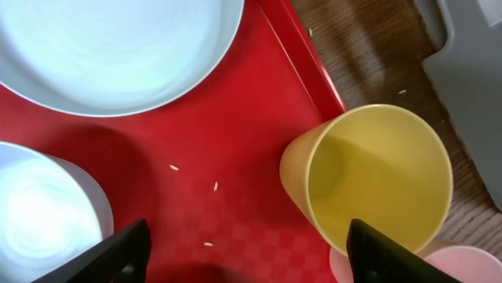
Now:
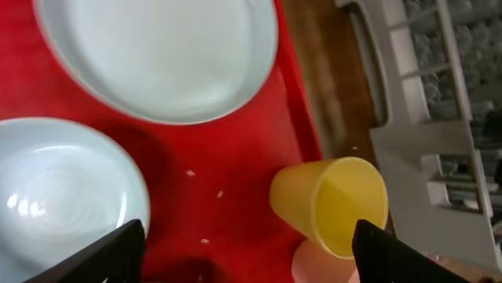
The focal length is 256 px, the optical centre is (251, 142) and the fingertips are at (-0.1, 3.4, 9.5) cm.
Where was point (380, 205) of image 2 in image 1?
[437, 164]
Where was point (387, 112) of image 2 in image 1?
[446, 27]
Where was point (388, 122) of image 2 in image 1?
[449, 42]
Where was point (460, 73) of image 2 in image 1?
out of view
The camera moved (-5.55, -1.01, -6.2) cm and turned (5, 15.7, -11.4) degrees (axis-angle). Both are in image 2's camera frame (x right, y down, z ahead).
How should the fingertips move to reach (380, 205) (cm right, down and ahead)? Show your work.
Same point in image 1: (437, 164)
Lens distortion: small
Corrected for the turn = (437, 164) rotated by (-5, -15.7, 11.4) degrees = (339, 208)
Shift in x = 339 - 380 = -41 px
Pixels from centre = 339 - 251 = 88 px
Depth = (focal length * move right - pixels from centre * move ahead) / shift = (256 * (-5.55) - 88 * (-6.2)) / (-41) = (-1420.8 - (-545.6)) / (-41) = -875.2 / (-41) = 21.3 cm
Right of the camera = (x - centre x) * depth / focal length = (380 - 251) * 21.3 / 256 = 10.7 cm
Down from the camera = (y - centre y) * depth / focal length = (205 - 142) * 21.3 / 256 = 5.2 cm
From the fingertips = (right, down, depth) - fingertips = (10.7, 5.2, 21.3) - (-0.1, 3.4, 9.5) = (10.8, 1.8, 11.8) cm
If I closed now, would that point be between the fingertips? no
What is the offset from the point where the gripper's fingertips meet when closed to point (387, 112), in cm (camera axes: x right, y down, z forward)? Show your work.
Same point in image 1: (446, 27)
Lens distortion: small
Corrected for the turn = (446, 27) rotated by (-5, -15.7, 11.4) degrees = (362, 95)
Shift in x = 362 - 387 = -25 px
Pixels from centre = 362 - 251 = 111 px
Depth = (focal length * move right - pixels from centre * move ahead) / shift = (256 * (-5.55) - 111 * (-6.2)) / (-25) = (-1420.8 - (-688.2)) / (-25) = -732.6 / (-25) = 29.3 cm
Right of the camera ≈ 15.8 cm
Down from the camera ≈ -3.5 cm
From the fingertips = (right, down, depth) - fingertips = (15.8, -3.5, 29.3) - (-0.1, 3.4, 9.5) = (15.9, -6.9, 19.8) cm
If I closed now, would that point be between the fingertips? no
